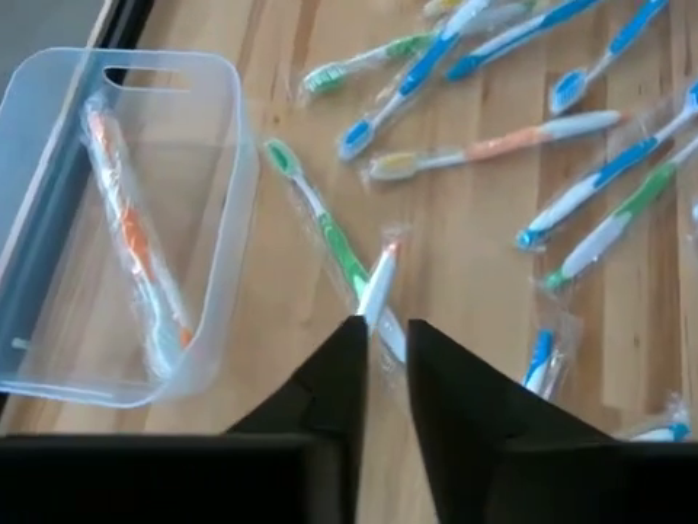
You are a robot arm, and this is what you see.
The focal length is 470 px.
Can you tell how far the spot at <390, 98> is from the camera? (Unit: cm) 34.5
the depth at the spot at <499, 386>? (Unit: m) 0.072
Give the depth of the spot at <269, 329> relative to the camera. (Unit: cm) 29.9
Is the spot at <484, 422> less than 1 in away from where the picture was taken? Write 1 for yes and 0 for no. 0
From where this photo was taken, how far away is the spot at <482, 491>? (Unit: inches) 2.5
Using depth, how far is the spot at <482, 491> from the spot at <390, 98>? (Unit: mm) 320
